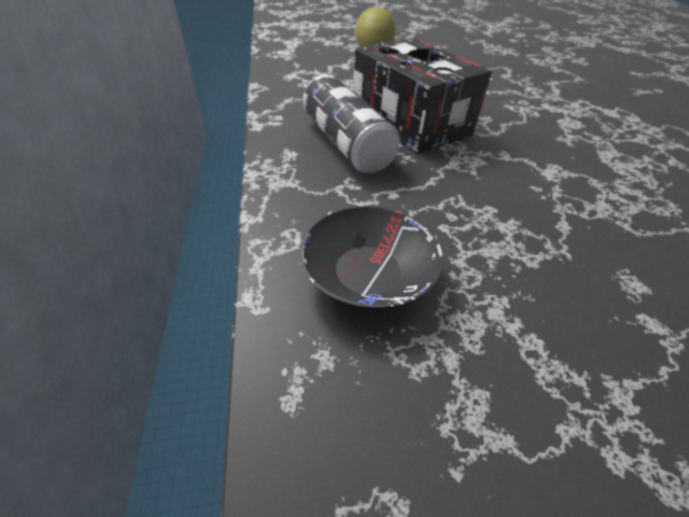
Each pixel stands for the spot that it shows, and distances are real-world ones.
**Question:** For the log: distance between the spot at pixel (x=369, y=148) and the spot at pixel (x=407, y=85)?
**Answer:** 87 millimetres

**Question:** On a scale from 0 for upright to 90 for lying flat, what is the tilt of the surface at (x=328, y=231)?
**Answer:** 49°

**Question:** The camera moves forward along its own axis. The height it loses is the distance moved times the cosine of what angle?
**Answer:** 44°

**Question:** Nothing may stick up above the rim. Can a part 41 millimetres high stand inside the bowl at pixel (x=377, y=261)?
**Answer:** nope

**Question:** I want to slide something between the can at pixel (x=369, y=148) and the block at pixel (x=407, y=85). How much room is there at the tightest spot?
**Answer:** 19 millimetres

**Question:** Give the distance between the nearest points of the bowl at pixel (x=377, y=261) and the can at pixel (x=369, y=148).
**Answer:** 74 millimetres

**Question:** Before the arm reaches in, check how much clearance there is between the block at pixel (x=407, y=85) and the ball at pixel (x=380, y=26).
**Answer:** 142 millimetres

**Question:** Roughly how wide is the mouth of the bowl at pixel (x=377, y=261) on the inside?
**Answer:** 97 millimetres

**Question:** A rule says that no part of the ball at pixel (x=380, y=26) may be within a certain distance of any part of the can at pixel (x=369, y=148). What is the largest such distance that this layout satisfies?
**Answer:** 210 millimetres

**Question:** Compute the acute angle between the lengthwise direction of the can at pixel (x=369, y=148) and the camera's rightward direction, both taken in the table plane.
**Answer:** 64°

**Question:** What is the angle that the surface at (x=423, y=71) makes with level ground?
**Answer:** 0°

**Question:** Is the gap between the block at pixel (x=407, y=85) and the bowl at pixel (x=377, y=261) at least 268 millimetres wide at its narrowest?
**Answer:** nope

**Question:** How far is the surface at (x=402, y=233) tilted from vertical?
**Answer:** 50°

